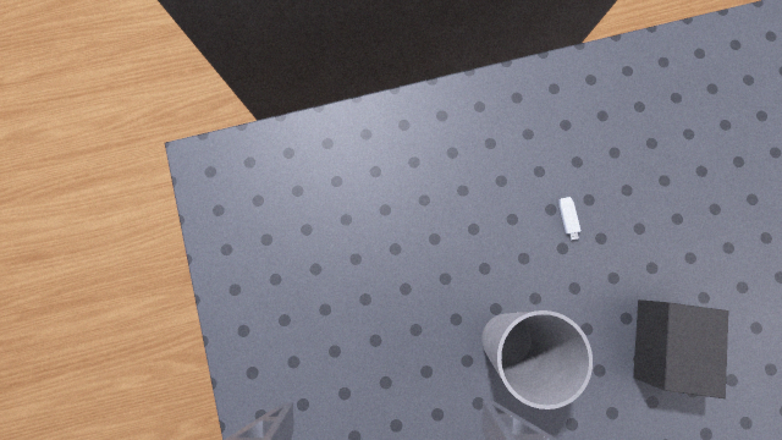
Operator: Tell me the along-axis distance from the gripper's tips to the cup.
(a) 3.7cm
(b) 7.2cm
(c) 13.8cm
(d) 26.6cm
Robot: (d) 26.6cm
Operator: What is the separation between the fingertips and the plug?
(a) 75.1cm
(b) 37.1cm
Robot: (b) 37.1cm
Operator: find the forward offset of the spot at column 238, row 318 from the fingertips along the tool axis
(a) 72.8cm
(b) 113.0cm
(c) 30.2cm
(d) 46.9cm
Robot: (c) 30.2cm
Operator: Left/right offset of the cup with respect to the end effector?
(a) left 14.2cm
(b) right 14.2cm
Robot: (b) right 14.2cm
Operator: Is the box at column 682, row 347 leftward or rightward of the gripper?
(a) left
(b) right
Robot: (b) right
